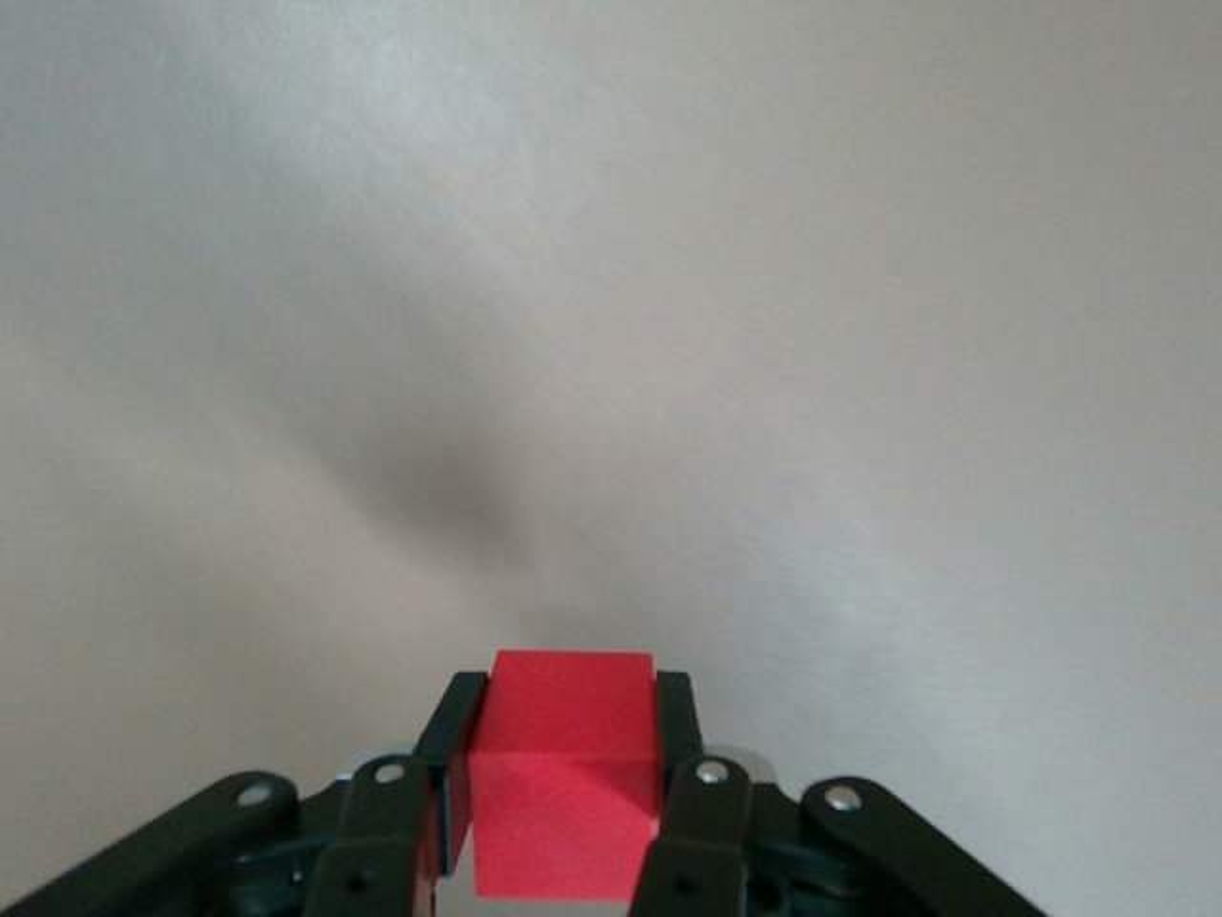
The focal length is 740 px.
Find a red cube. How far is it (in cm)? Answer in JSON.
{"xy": [566, 793], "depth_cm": 13.1}
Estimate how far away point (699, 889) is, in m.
0.085
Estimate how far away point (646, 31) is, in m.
0.202
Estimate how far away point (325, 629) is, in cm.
23.5
